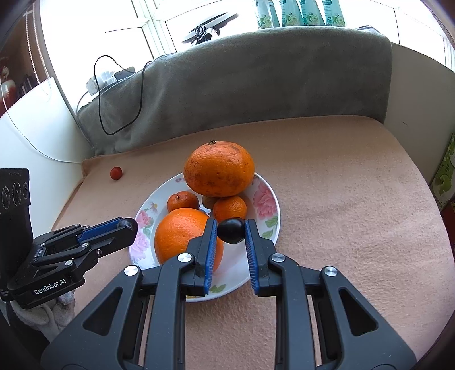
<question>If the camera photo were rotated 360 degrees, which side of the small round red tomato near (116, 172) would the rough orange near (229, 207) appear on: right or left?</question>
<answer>Right</answer>
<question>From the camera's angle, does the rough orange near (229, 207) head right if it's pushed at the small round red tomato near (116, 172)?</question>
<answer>No</answer>
